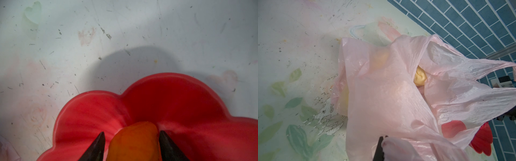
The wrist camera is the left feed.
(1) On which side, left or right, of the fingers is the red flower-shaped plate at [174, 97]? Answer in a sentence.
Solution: The red flower-shaped plate at [174, 97] lies to the gripper's right.
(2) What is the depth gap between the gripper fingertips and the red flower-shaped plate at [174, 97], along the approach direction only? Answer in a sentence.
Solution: The approach depth from the fingertips to the red flower-shaped plate at [174, 97] is about 1.1 centimeters.
